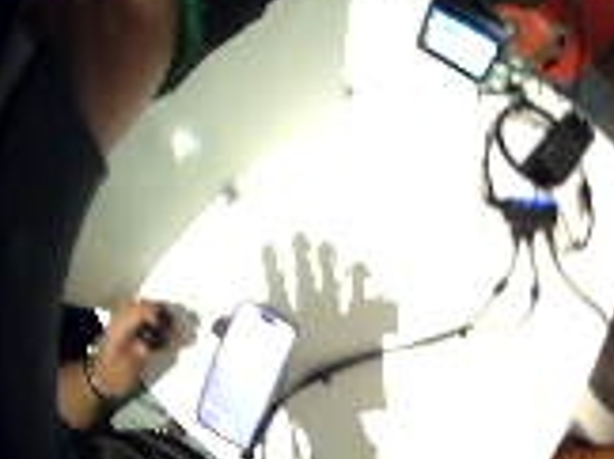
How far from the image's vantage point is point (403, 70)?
417 millimetres

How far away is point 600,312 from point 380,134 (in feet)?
1.313

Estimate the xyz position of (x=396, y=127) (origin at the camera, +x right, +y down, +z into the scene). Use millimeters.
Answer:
(112, -137, 391)

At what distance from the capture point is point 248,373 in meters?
0.298

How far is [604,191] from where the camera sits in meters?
0.328

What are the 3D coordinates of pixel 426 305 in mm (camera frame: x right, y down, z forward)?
(129, 87, 326)

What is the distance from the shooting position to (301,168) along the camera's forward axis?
0.390 meters

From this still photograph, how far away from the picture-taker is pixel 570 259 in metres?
0.313

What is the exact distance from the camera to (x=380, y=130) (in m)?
0.391

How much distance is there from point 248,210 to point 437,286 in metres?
0.241

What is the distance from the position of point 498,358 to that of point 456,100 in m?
0.366

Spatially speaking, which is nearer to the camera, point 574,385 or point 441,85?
point 574,385

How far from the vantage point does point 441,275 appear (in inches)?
13.11

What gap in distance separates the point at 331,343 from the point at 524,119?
0.437 meters

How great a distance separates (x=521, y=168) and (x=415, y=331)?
0.896ft

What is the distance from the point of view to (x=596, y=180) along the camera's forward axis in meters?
0.336

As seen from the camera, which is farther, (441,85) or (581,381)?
(441,85)

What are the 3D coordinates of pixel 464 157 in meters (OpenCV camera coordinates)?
(0.203, -0.098, 0.368)

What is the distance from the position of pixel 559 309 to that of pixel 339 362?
0.943ft

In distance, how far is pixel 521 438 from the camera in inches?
10.25
